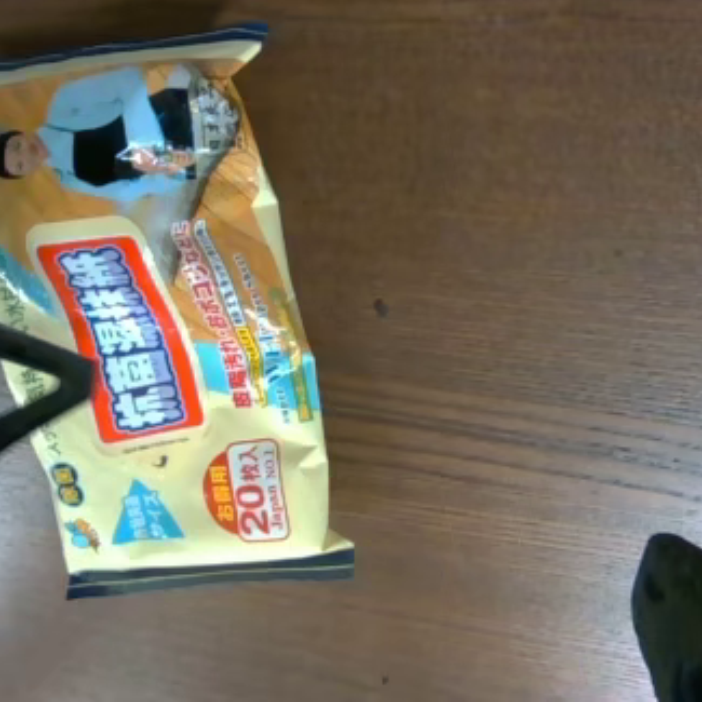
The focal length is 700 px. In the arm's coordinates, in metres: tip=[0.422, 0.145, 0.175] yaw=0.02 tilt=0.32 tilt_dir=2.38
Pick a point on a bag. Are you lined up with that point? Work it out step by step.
Bag: pixel (113, 195)
Spot straight below the gripper: (406, 308)
Gap right in the image ≈ -0.102 m
Gap up in the image ≈ 0.042 m
Image right, in the arm's axes = (cos(yaw), sin(yaw)) = (cos(0.02), sin(0.02)) = (1.000, 0.020)
Image up, in the arm's axes = (-sin(yaw), cos(yaw)) = (-0.020, 1.000)
Move = gap right × image right + gap up × image up = -0.102 × (1.000, 0.020) + 0.042 × (-0.020, 1.000) = (-0.103, 0.040) m
Goal = tip + move = (0.422, 0.145) + (-0.103, 0.040) = (0.319, 0.185) m
Length of the move = √((-0.103)² + 0.040²) = 0.110 m
Lined up (within 0.02 m)? 0.110 ≥ 0.02, so no
